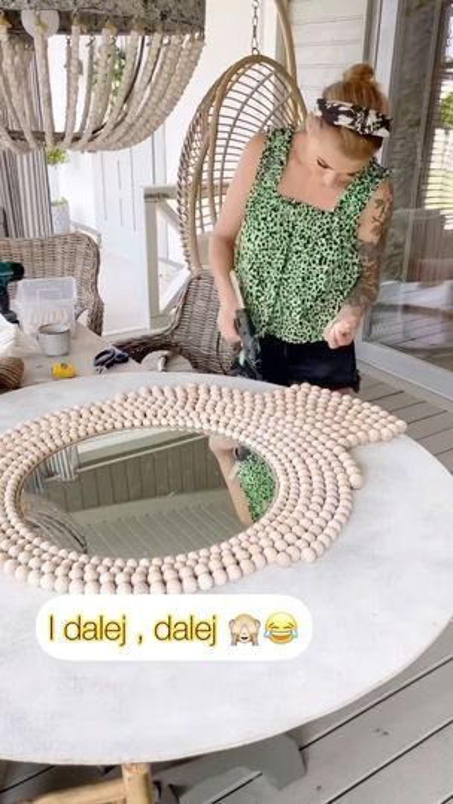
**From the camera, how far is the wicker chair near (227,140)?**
13.1 feet

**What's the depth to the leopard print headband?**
8.2 feet

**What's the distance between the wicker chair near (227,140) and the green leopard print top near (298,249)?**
4.8 feet

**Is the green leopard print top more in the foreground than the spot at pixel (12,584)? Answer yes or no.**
No

